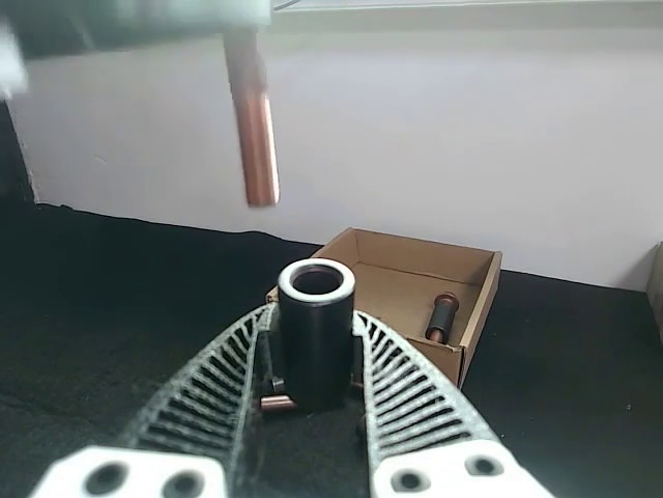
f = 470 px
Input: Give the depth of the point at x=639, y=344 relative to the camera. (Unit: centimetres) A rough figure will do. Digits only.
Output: 36
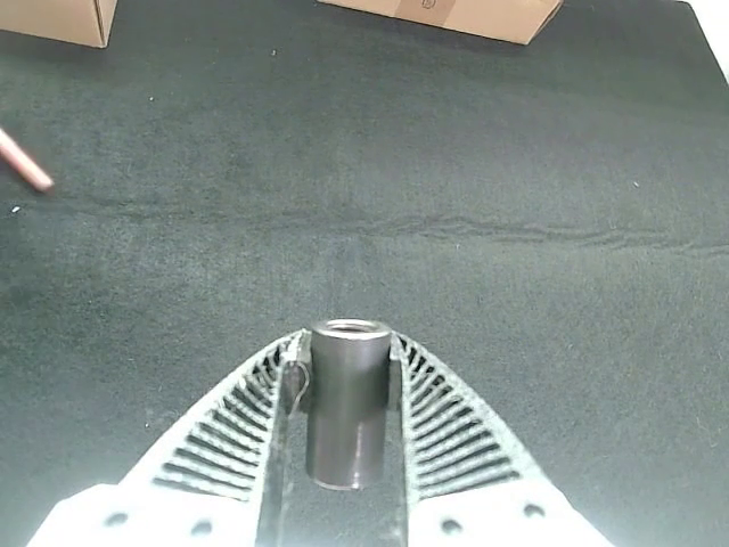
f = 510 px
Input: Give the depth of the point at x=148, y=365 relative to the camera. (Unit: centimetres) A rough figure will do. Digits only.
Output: 25
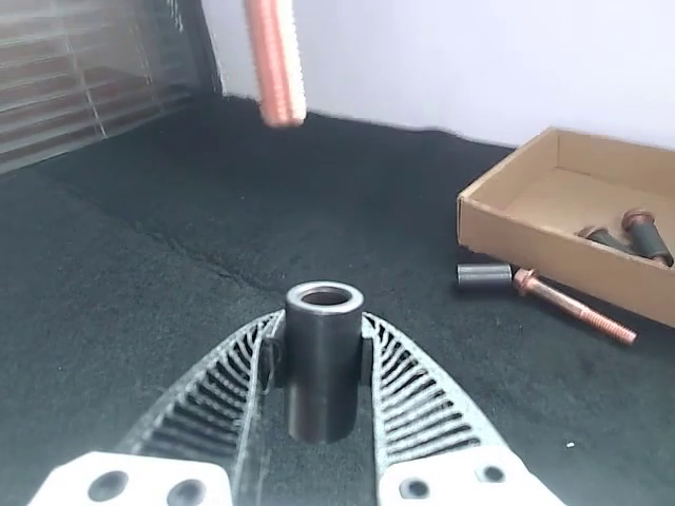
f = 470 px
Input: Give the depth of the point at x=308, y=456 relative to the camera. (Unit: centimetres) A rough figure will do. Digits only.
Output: 23
